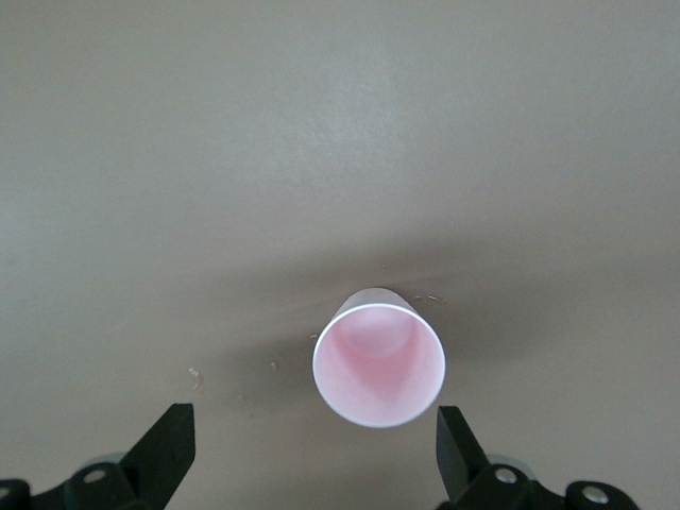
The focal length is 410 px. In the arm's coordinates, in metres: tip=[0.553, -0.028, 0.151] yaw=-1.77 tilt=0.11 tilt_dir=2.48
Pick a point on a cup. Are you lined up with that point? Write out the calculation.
Cup: pixel (393, 350)
Where the gripper would land: (340, 301)
Error right in the picture ≈ 0.041 m
Error up in the picture ≈ -0.038 m
Picture right, in the arm's axes = (cos(yaw), sin(yaw)) = (cos(-1.77), sin(-1.77)) = (-0.198, -0.980)
Picture up, in the arm's axes = (-sin(yaw), cos(yaw)) = (0.980, -0.198)
Move = error right · picture right + error up · picture up = 0.041 · (-0.198, -0.980) + (-0.038) · (0.980, -0.198) = (-0.045, -0.033) m
Target = tip + move = (0.553, -0.028) + (-0.045, -0.033) = (0.508, -0.061) m
Length of the move = √((-0.045)² + (-0.033)²) = 0.056 m
Lined up (within 0.02 m)? 0.056 ≥ 0.02, so no
